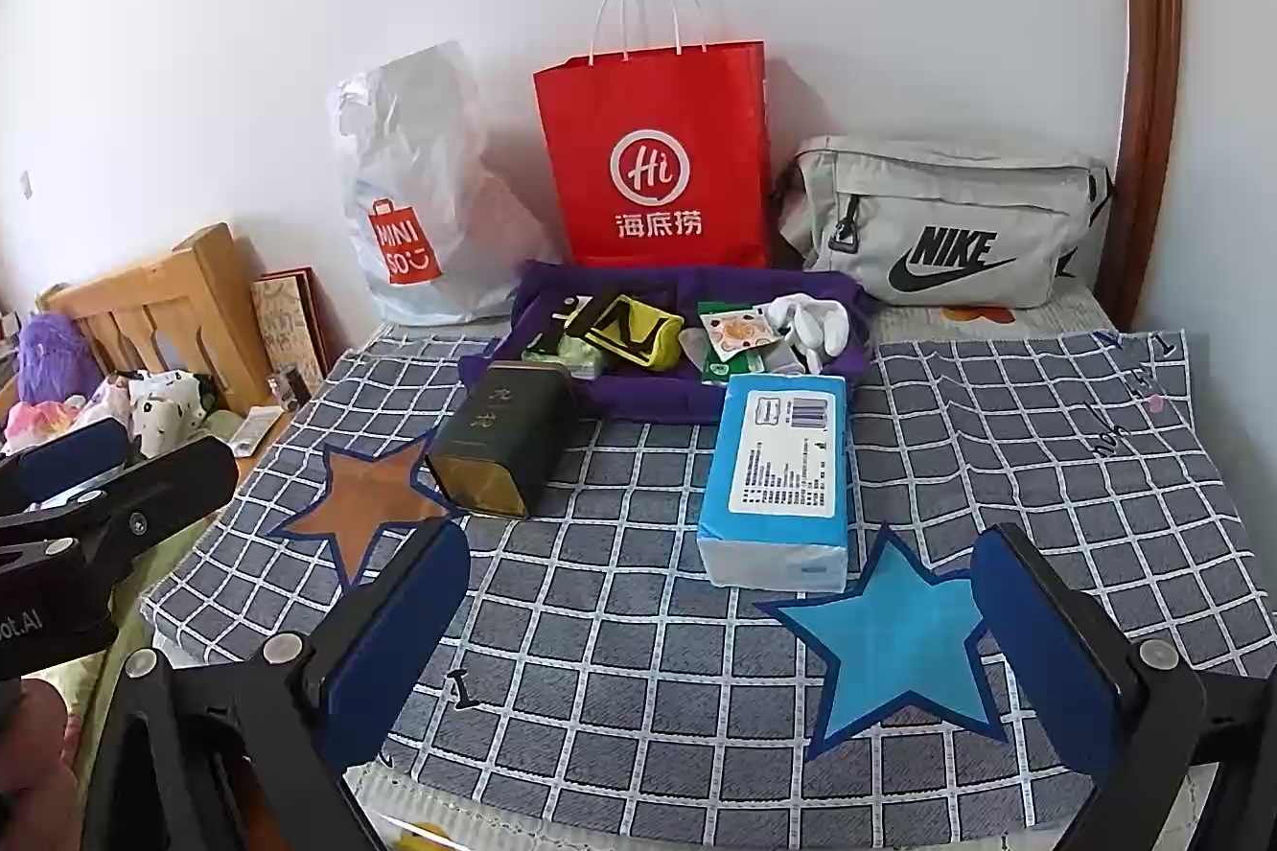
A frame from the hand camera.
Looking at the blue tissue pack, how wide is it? ~8.8 cm
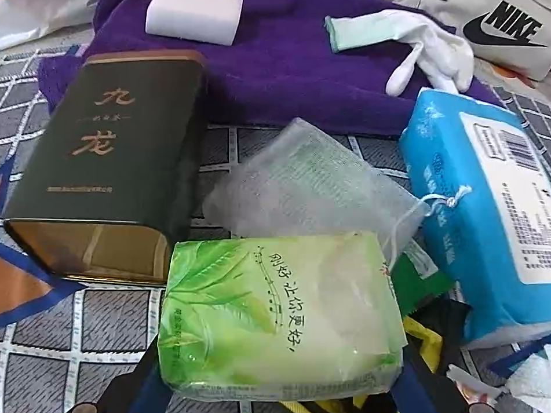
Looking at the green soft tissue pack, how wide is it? ~7.4 cm
